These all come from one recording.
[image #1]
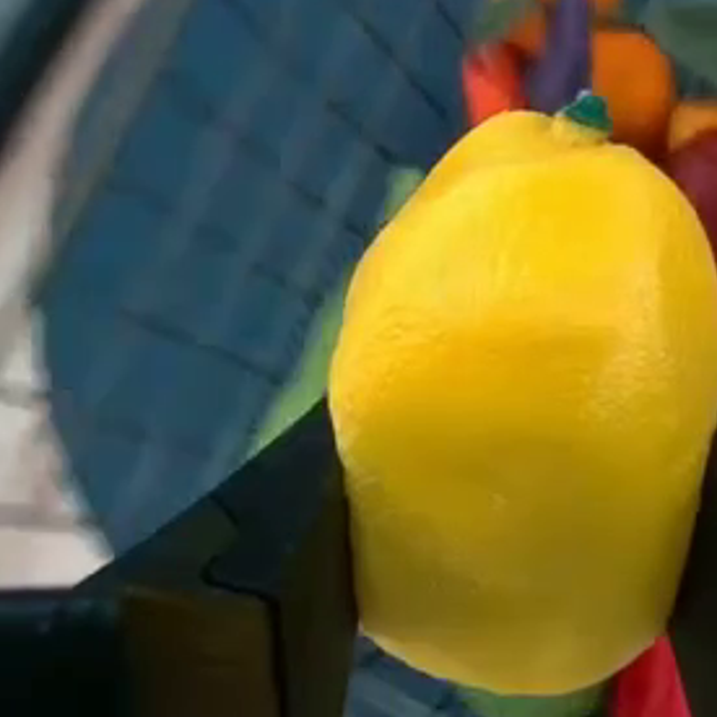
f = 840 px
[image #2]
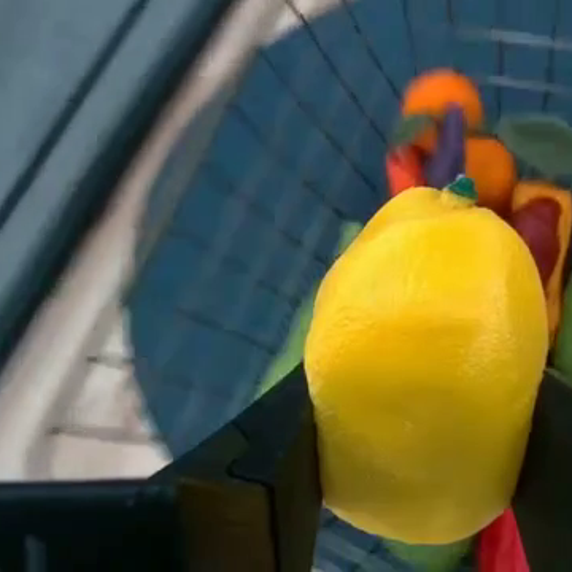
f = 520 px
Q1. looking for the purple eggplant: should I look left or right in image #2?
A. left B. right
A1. B. right

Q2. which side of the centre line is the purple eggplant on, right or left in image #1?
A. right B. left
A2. A. right

